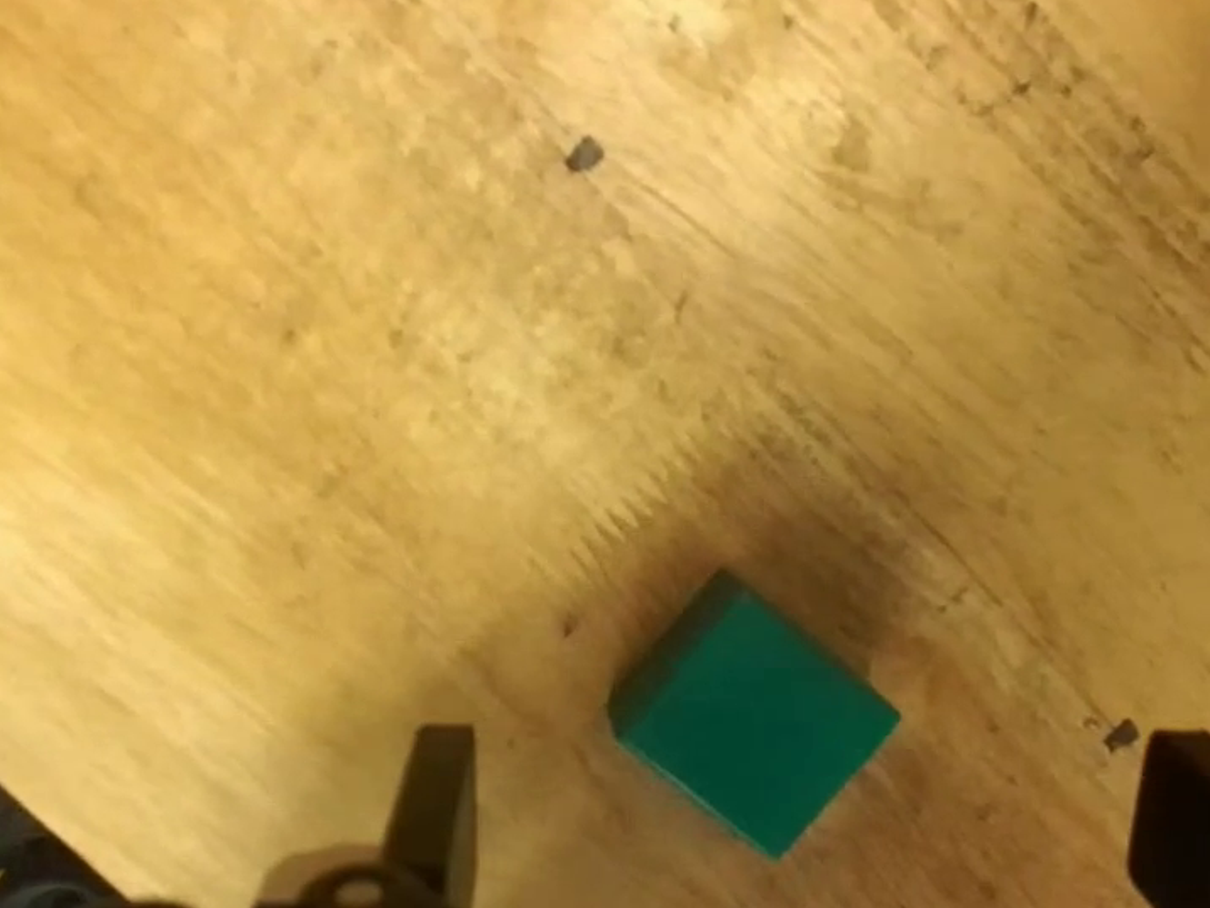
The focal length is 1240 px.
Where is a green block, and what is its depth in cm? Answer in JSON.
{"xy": [751, 716], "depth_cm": 19.4}
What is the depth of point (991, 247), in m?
0.21
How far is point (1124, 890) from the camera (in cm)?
22.8
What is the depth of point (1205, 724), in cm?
22.3
